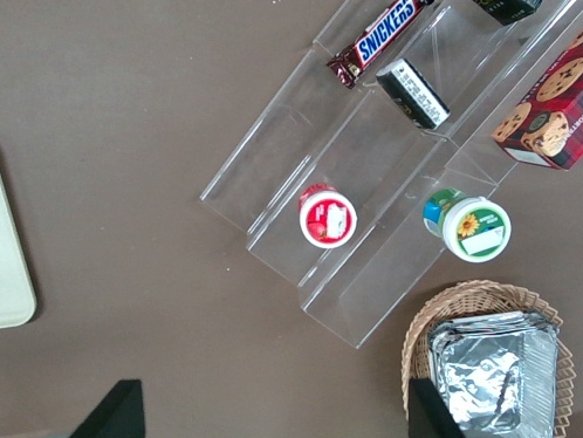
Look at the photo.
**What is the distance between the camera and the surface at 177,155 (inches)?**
22.7 in

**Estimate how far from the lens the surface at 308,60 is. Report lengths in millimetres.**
553 mm

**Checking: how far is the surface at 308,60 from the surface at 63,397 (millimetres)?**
552 mm

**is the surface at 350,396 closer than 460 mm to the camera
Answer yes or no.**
no

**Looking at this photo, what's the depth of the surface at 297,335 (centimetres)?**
63.2 cm

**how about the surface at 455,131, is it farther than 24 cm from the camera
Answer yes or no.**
yes

